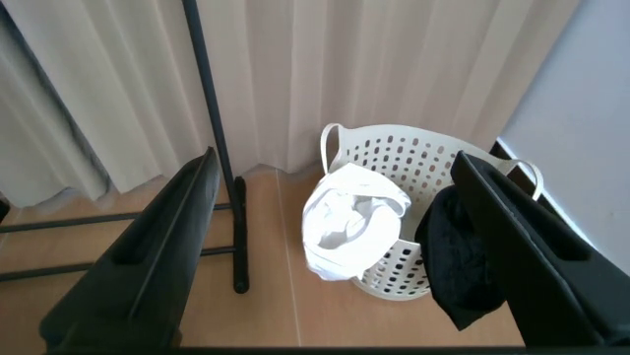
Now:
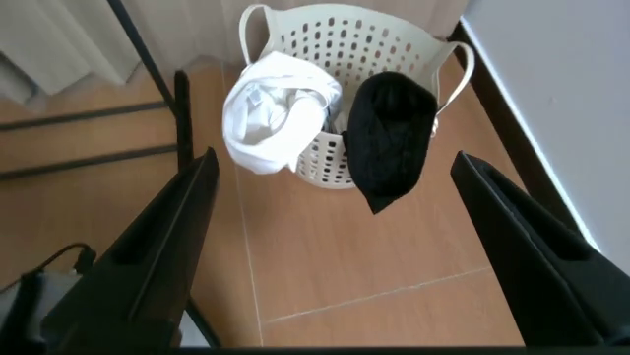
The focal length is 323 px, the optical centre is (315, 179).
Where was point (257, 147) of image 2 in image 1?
[334, 252]
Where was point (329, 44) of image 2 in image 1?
[386, 158]
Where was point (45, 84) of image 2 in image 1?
[120, 183]
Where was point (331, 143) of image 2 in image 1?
[406, 251]
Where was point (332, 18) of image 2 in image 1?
[391, 136]
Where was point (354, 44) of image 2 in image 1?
[410, 159]
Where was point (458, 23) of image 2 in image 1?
[495, 143]
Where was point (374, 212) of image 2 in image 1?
[459, 328]
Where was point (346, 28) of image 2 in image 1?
[403, 144]
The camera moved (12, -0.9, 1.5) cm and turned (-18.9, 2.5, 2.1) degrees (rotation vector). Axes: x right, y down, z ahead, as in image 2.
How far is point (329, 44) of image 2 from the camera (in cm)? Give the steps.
In image 1: (386, 158)
Lens distortion: small
Without the rotation = (386, 158) rotated by (18.9, -2.5, -2.1) degrees = (373, 43)
Shift in x = 373 - 329 = 44 px
Pixels from centre = 373 - 315 = 58 px
Depth = (focal length * move right - pixels from centre * move ahead) / shift = (323 * 12 - 58 * 1.5) / 44 = (3876 - 87) / 44 = 3789 / 44 = 86.1 cm
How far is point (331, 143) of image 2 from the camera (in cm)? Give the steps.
In image 1: (406, 251)
Lens distortion: small
Without the rotation = (406, 251) rotated by (18.9, -2.5, -2.1) degrees = (390, 140)
Shift in x = 390 - 331 = 59 px
Pixels from centre = 390 - 315 = 75 px
Depth = (focal length * move right - pixels from centre * move ahead) / shift = (323 * 12 - 75 * 1.5) / 59 = (3876 - 112.5) / 59 = 3763.5 / 59 = 63.8 cm
